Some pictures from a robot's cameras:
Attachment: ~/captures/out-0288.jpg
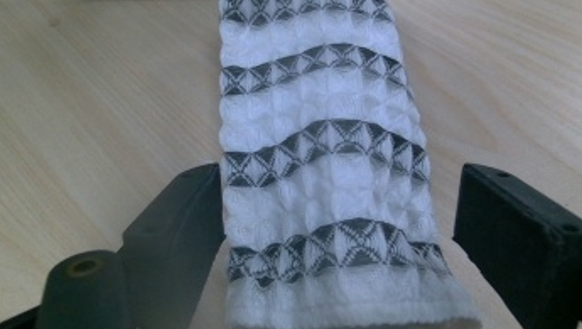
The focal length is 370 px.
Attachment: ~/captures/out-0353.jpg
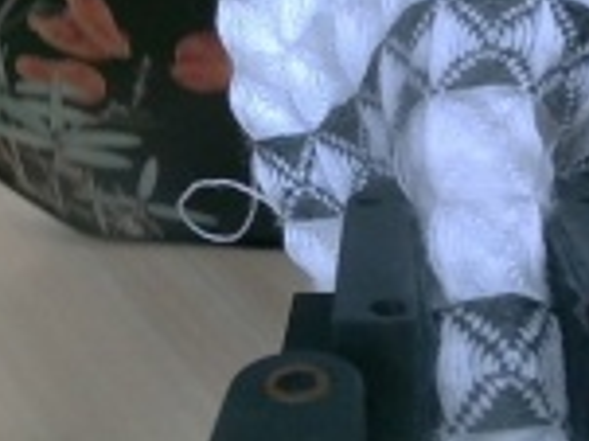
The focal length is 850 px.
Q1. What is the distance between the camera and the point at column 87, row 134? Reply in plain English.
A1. Roughly 23.3 centimetres.

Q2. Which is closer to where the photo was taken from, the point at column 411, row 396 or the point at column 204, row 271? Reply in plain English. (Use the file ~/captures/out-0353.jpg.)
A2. the point at column 411, row 396

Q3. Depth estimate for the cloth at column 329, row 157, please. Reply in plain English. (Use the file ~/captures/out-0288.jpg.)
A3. Estimated at 10.6 centimetres.

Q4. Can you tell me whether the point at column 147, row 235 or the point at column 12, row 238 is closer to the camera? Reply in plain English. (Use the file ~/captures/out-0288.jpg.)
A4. The point at column 147, row 235.

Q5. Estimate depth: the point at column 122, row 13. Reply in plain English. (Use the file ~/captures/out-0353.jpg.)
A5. Close to 19.9 centimetres.

